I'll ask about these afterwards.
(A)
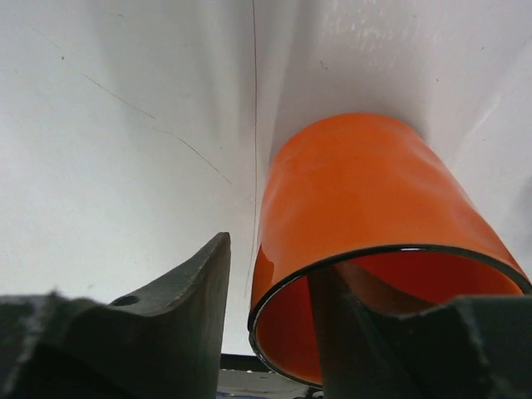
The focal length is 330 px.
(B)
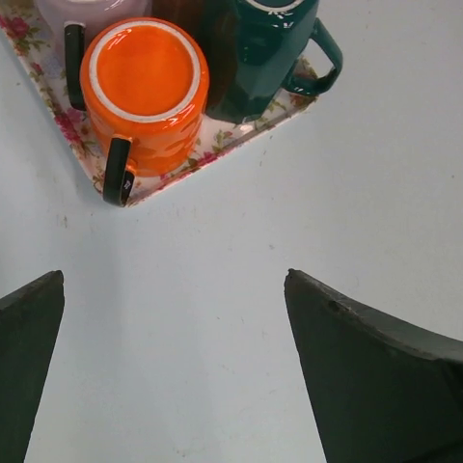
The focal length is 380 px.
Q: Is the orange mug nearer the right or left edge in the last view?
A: left
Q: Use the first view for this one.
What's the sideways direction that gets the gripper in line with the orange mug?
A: right
